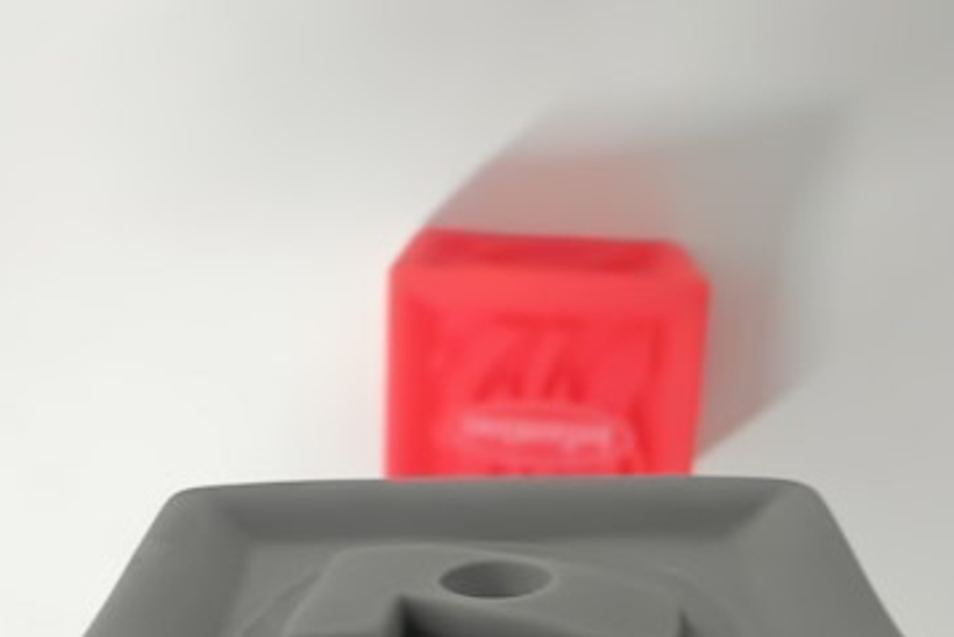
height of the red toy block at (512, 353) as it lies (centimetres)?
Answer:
5.1
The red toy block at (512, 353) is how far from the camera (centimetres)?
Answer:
23.0
